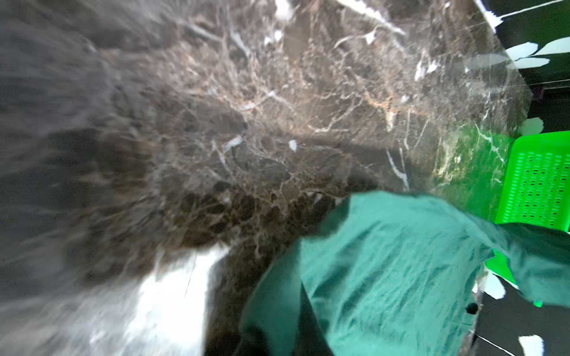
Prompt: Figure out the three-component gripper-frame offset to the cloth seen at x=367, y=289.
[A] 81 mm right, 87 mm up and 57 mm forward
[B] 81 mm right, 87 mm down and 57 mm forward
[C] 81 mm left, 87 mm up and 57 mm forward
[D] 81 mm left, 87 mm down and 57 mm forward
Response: [B]

